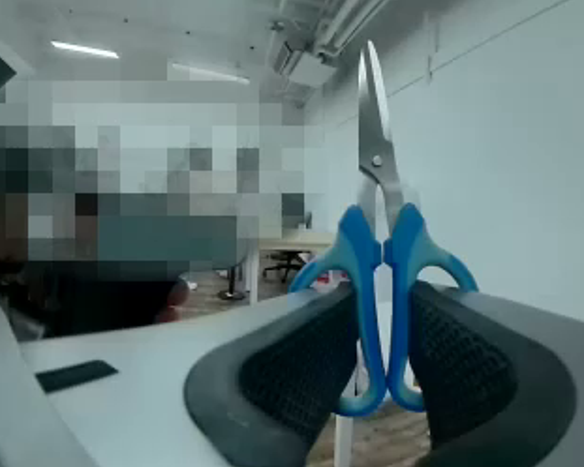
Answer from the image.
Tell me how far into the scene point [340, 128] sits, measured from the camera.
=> 3.53 m
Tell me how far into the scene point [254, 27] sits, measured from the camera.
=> 3.50 m
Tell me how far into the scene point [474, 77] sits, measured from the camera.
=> 1.24 m
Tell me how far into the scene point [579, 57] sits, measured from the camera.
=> 0.61 m
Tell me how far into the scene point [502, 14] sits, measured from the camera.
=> 0.96 m
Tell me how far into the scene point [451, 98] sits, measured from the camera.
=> 1.46 m
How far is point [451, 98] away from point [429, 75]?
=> 0.38 m
